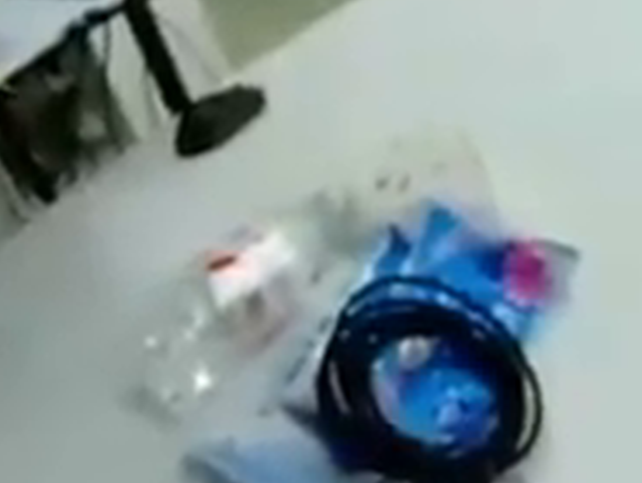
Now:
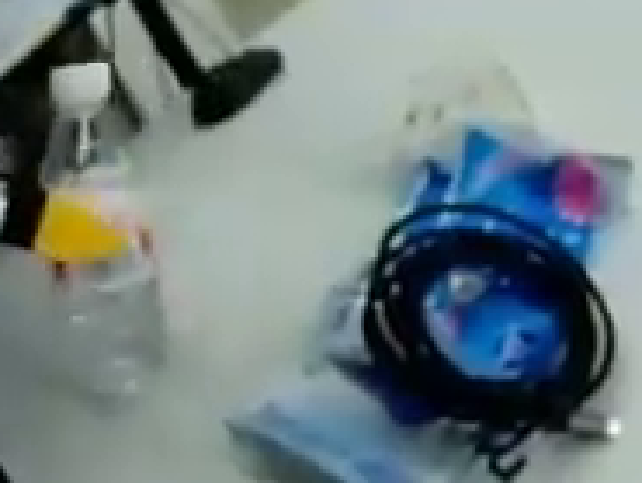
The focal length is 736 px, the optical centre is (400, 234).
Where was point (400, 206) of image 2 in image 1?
[362, 268]
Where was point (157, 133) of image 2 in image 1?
[140, 156]
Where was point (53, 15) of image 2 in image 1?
[53, 32]
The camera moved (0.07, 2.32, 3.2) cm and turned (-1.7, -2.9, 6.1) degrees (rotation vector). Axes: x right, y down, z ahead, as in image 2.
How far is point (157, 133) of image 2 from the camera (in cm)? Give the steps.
Match in image 1: (140, 156)
Lens distortion: too large to triangulate
Depth ≈ 66.9 cm
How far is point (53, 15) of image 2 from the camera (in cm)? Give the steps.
Match in image 1: (53, 32)
Lens distortion: too large to triangulate
Depth ≈ 59.5 cm
